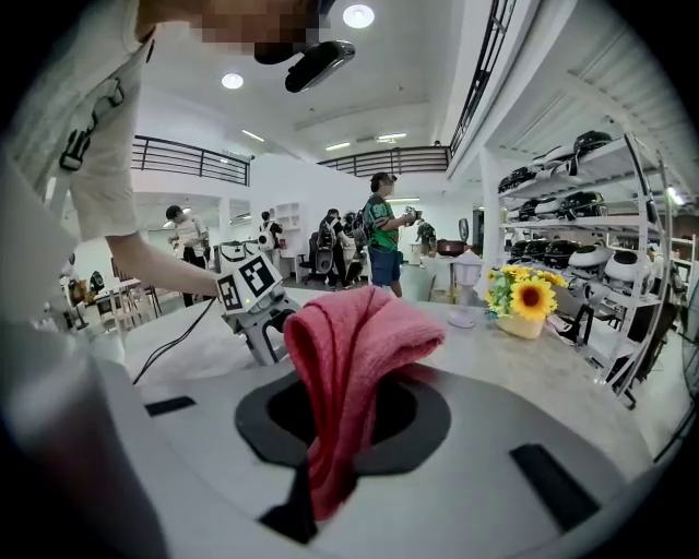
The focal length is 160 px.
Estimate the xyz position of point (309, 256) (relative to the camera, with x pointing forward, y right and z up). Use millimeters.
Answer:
(3797, -926, 298)

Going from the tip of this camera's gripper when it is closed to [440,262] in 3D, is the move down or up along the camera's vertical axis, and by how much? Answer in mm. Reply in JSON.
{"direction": "up", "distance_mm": 123}

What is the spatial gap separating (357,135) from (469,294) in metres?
6.556

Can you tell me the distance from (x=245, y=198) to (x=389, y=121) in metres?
5.037

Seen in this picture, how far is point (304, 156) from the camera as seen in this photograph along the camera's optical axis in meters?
5.461

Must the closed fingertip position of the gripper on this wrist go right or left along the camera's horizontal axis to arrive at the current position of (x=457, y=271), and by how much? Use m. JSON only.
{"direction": "right", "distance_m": 0.265}

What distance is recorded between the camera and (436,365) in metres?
0.251

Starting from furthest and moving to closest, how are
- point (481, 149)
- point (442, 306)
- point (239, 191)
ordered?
point (239, 191), point (481, 149), point (442, 306)

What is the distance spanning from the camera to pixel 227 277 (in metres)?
0.204

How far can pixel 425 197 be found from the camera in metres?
4.439

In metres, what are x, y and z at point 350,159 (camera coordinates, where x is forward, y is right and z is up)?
(4.685, 0.021, 3.425)

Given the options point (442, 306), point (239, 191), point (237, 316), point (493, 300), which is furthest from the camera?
point (239, 191)

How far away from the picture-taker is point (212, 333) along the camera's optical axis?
13.92 inches

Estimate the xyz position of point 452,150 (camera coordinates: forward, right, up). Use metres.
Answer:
(3.468, 2.774, 3.189)

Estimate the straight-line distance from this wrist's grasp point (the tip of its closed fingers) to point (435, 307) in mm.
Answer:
482

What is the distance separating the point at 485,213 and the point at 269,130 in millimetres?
6253

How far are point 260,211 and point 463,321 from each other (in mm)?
4845

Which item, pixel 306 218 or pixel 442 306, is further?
pixel 306 218

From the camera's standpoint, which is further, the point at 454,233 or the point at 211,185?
the point at 454,233

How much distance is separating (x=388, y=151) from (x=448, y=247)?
3.978 metres

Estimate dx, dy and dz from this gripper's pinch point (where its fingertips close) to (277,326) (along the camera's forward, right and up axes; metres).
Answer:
(0.206, -0.138, -0.066)

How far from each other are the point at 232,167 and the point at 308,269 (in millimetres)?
3641

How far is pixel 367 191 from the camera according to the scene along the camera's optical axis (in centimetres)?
356.1

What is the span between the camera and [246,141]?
152.97 inches

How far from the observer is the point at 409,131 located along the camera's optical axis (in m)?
4.349

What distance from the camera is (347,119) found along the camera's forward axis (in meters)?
4.415

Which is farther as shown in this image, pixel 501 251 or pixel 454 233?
pixel 454 233
